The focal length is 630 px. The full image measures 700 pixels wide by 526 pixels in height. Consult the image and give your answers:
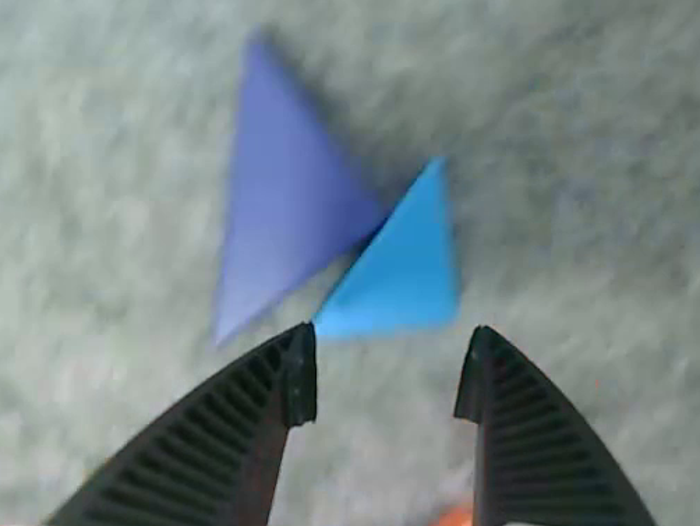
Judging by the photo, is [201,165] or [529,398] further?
[201,165]

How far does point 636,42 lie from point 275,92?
0.252ft

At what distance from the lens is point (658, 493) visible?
147 millimetres

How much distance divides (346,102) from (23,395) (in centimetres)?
10.8

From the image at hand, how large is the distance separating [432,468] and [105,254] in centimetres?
9.3

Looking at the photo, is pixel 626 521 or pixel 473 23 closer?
pixel 626 521

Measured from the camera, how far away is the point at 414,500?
6.06 inches

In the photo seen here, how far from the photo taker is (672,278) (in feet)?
0.453

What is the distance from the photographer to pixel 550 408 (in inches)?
3.98

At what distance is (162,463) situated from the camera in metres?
0.090

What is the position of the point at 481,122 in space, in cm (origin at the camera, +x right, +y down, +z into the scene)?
(2.9, -3.1, 13.7)

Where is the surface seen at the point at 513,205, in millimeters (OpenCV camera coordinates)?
(37, -13, 139)

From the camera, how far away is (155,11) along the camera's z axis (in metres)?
0.140

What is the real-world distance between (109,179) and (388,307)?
72 millimetres

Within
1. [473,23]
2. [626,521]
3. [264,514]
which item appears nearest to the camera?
[626,521]

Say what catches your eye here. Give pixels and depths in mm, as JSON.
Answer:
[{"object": "light blue triangle", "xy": [399, 268], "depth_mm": 136}, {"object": "darker blue triangle", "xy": [279, 196], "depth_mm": 136}]

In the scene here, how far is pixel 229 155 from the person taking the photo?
0.472ft

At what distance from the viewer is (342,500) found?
15.6cm
